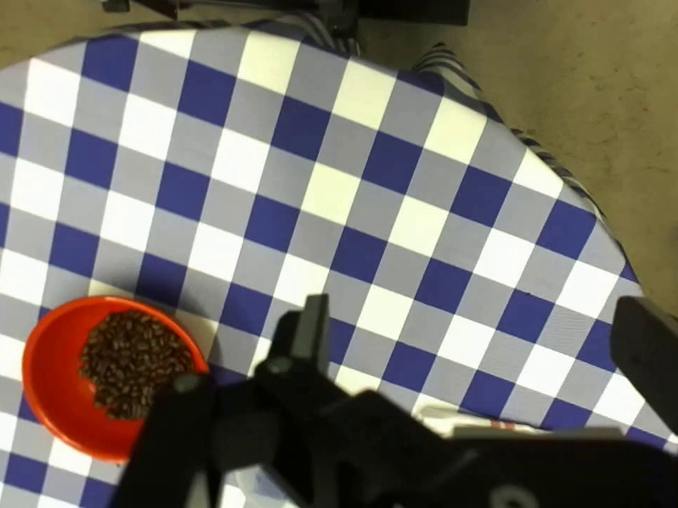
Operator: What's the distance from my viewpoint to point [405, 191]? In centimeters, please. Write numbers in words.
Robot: forty-four centimetres
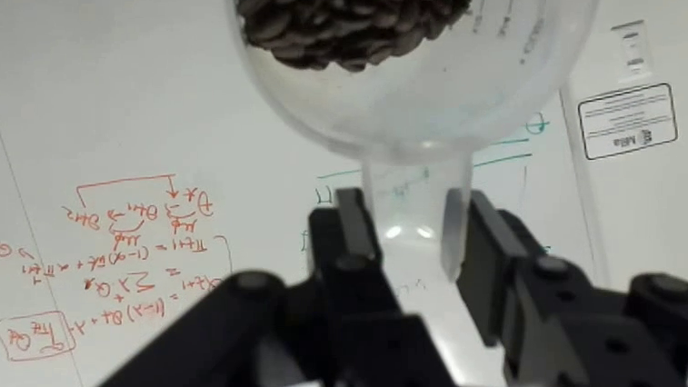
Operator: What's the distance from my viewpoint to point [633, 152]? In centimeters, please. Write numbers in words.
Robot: sixty-three centimetres
